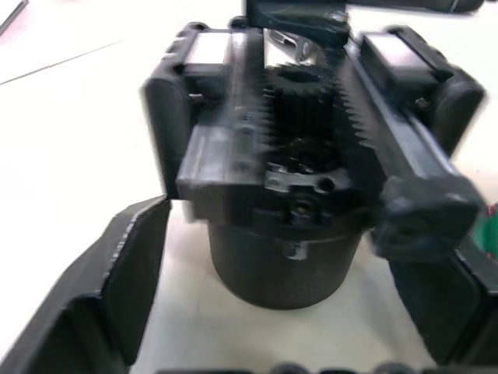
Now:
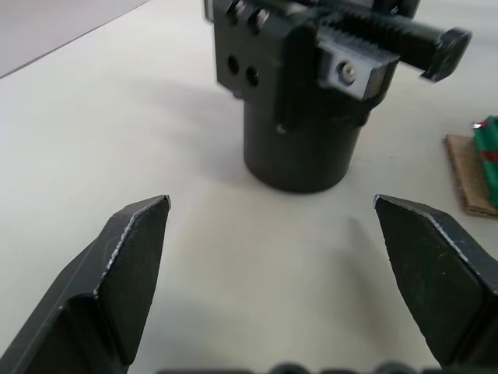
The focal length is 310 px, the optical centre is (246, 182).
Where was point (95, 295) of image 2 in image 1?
on the gripper
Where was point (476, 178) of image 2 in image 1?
hidden
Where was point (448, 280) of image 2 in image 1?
on the gripper
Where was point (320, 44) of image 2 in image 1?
moved
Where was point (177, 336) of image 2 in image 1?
out of view
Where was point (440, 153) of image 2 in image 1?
hidden
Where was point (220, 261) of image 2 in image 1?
hidden
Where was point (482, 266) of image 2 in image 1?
on the gripper
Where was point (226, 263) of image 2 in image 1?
hidden
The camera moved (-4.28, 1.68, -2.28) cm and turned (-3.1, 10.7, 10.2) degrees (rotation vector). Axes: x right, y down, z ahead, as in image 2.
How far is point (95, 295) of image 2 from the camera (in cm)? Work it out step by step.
In image 1: it moves with the camera, so can't triangulate
Depth ≈ 5.6 cm
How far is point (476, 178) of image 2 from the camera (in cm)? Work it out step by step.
In image 1: hidden, so can't triangulate
Depth ≈ 12.9 cm
